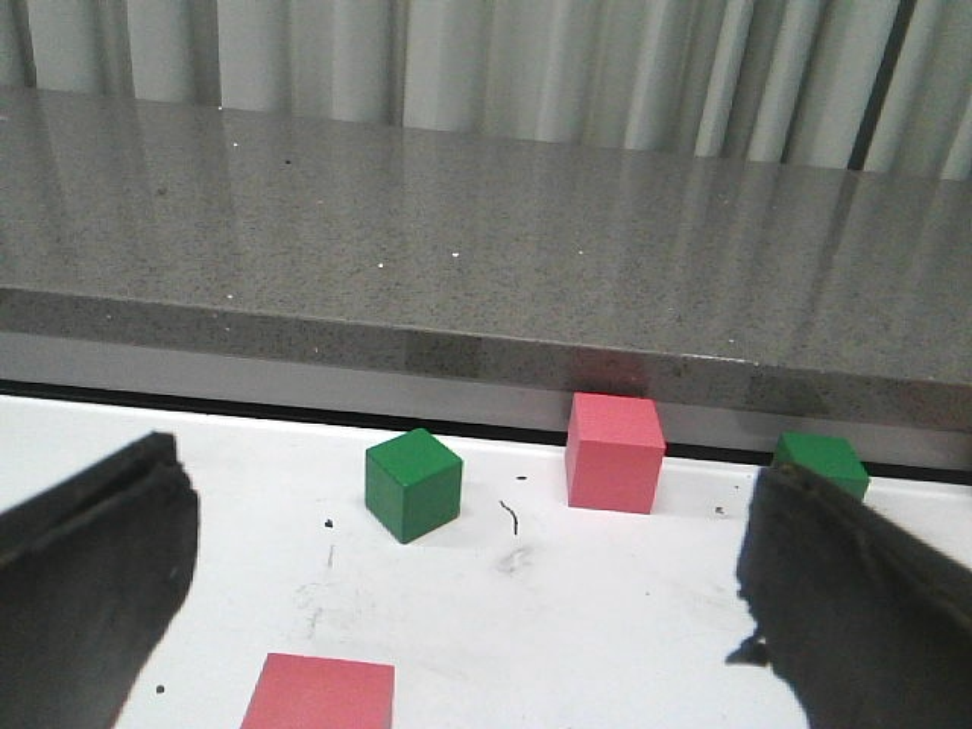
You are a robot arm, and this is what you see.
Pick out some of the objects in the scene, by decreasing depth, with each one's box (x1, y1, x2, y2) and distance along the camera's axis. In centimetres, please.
1. green cube: [773, 431, 869, 500], 53.0 cm
2. red cube: [565, 393, 665, 513], 50.7 cm
3. green cube: [366, 428, 463, 544], 47.3 cm
4. red cube: [241, 653, 395, 729], 32.4 cm

